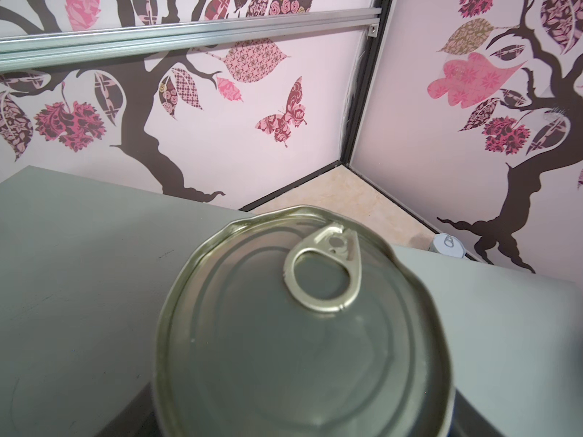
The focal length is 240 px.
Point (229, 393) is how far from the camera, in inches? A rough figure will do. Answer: It's roughly 2 inches from the lens.
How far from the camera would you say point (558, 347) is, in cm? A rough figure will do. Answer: I'd estimate 17 centimetres.
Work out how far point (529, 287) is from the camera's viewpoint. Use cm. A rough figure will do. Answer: Roughly 20 centimetres from the viewpoint.
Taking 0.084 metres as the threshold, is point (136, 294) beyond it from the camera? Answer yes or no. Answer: Yes.
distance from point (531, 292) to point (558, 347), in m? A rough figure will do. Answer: Roughly 0.04 metres in a straight line.
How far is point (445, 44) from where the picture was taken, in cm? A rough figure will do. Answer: Somewhere near 56 centimetres.
